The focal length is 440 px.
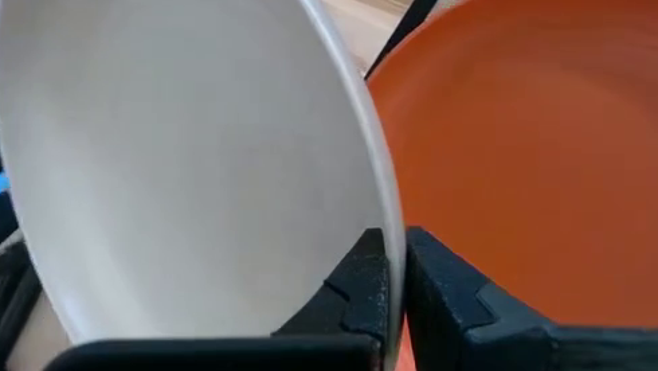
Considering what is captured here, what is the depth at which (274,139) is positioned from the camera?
0.131m

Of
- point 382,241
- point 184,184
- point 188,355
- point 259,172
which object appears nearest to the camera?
point 188,355

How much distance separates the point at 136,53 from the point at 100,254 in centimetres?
8.2

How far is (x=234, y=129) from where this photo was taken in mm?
141

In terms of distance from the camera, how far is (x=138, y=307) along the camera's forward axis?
17.4cm

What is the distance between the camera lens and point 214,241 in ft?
0.525

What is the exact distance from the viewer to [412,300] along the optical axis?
0.086m

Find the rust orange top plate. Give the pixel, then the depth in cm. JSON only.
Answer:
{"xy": [587, 118], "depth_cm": 17.0}

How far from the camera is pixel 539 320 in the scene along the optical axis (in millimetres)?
61

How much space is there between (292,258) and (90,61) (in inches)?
4.22

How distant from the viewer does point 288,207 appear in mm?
135

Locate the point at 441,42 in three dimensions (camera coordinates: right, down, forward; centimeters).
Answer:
(4.8, -6.2, 18.3)

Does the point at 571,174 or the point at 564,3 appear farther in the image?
the point at 571,174

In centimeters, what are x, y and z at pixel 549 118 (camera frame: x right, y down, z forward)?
(9.3, -2.8, 17.8)

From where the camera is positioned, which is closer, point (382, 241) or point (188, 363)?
point (188, 363)

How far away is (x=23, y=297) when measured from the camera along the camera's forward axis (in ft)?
2.115

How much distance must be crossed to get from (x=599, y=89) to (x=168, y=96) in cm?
16.4

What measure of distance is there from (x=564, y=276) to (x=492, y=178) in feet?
0.164
